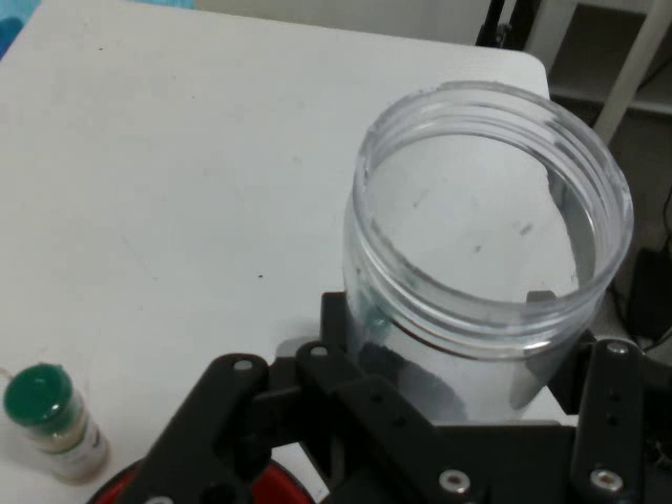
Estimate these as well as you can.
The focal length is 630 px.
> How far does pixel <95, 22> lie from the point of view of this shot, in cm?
73.5 cm.
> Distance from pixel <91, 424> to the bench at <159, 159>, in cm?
28.9 cm.
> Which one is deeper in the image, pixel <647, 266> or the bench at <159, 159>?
Pixel <647, 266>.
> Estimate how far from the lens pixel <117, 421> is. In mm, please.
458 mm.
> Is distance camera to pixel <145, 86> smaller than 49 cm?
Nope.
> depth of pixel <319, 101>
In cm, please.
68.0 cm.
